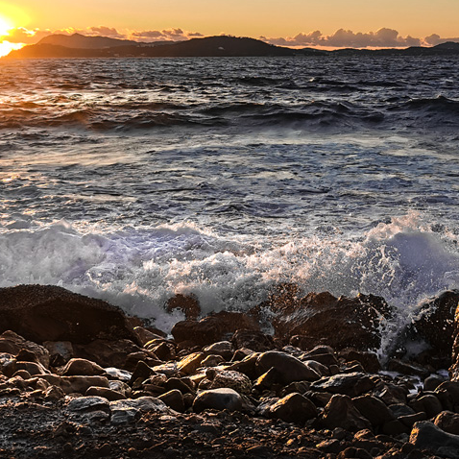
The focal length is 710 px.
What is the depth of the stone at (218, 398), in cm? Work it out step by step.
Endpoints: (192, 404), (243, 402)
Actual size ~ 28.4 cm
Size in pixels = sqrt((243 - 192)**2 + (404 - 402)**2) = 51 px
Distance = focal length * actual size / size in pixels = 710 * 28.4 / 51 = 395.4 cm
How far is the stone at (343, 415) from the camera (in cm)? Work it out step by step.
Endpoints: (322, 422), (370, 422)
Actual size ~ 25.5 cm
Size in pixels = 370 - 322 = 48 px
Distance = focal length * actual size / size in pixels = 710 * 25.5 / 48 = 377.2 cm
